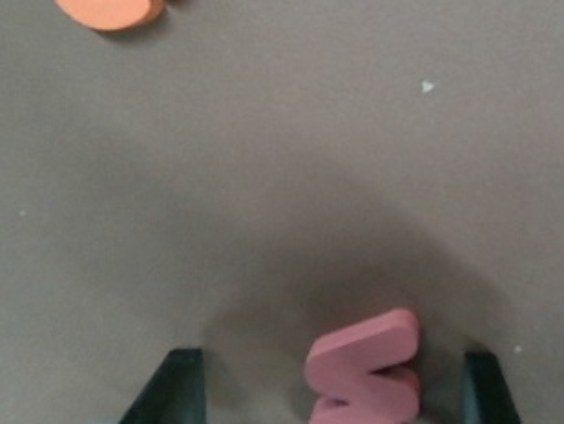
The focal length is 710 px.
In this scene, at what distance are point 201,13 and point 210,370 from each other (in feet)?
0.256

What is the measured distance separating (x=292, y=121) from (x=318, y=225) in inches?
0.89

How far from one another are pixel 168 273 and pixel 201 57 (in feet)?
0.157

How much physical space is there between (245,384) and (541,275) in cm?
6.9

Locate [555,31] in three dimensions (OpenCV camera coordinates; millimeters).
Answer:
(54, -35, 130)

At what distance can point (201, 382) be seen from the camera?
0.166m

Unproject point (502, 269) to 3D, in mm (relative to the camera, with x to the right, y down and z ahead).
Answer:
(46, 12, 146)

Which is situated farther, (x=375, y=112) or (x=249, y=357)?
(x=249, y=357)

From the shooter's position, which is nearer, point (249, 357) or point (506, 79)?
point (506, 79)

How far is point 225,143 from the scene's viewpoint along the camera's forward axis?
15.1 cm

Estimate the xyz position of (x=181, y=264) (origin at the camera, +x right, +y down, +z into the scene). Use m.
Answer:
(-0.021, 0.011, 0.160)

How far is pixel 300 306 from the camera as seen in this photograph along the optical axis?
0.157 m

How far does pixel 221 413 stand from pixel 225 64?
78 mm

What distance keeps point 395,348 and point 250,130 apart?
0.054 meters

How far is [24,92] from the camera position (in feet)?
0.516

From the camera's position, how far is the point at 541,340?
5.82 inches

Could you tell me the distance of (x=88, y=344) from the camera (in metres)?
0.170

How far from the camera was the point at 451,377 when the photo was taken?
15.4 cm

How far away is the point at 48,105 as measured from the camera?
157mm

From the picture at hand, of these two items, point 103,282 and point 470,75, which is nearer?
point 470,75

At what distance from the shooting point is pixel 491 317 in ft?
0.488
